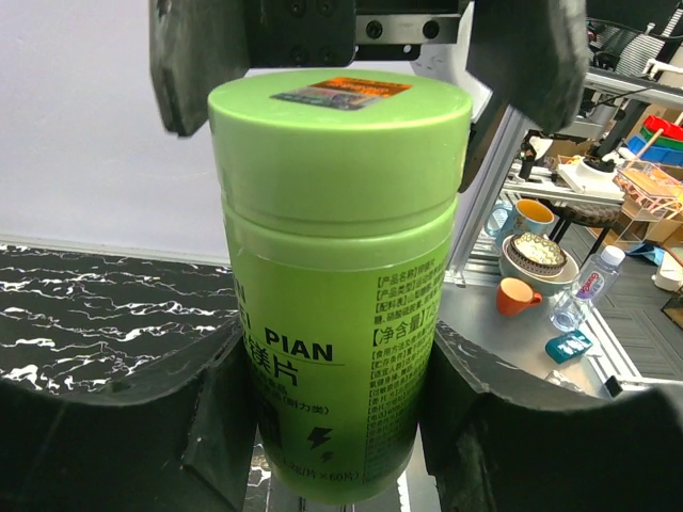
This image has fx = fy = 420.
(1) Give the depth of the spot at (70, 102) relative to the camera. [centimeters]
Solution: 65.4
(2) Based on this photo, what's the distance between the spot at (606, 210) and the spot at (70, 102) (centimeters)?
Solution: 164.5
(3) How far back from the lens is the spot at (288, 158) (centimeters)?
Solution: 6.3
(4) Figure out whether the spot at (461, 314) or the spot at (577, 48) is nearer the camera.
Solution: spot at (577, 48)
